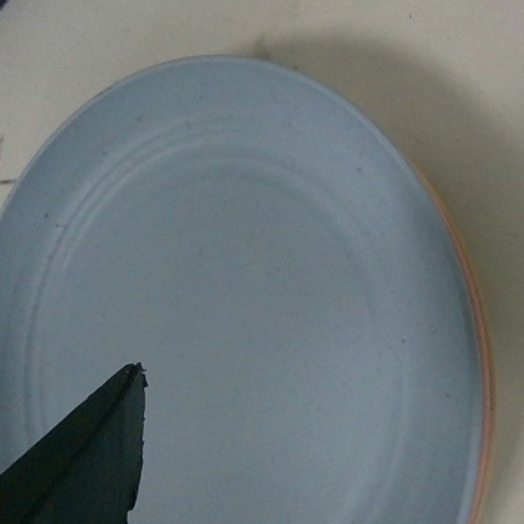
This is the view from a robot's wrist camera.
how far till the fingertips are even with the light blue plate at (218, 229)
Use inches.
5.3 in
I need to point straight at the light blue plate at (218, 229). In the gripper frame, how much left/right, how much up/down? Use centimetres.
Left by 4.7 cm; down by 4.9 cm
